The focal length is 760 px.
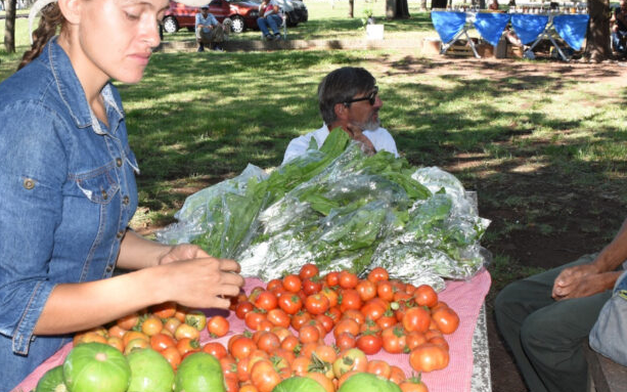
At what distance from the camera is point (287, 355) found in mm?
2313

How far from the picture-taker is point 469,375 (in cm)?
236

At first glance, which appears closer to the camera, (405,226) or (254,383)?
(254,383)

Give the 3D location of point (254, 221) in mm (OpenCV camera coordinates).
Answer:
(-280, 120, 3555)

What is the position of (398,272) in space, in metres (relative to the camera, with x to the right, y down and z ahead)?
(0.36, 0.33, 3.36)

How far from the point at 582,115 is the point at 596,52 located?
7.61 metres

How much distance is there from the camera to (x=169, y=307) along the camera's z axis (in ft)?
8.64

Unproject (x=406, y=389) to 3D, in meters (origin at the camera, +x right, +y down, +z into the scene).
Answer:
(0.25, 0.53, 2.12)

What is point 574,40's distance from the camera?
19.7 metres

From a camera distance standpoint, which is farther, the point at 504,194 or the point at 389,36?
the point at 389,36

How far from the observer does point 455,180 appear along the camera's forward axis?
4.18 m

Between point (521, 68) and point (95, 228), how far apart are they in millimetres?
16991

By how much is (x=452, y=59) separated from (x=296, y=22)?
1638 centimetres

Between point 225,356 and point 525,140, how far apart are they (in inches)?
352

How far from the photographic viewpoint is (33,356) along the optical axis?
2.24 meters

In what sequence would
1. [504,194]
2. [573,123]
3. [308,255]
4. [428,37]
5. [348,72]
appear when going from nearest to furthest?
1. [308,255]
2. [348,72]
3. [504,194]
4. [573,123]
5. [428,37]

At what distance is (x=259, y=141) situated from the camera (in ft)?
34.1

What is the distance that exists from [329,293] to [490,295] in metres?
3.16

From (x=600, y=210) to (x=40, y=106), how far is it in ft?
21.7

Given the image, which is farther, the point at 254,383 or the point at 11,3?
the point at 11,3

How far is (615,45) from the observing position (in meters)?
20.4

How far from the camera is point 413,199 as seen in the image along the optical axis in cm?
372

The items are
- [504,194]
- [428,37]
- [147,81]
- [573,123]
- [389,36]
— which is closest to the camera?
[504,194]
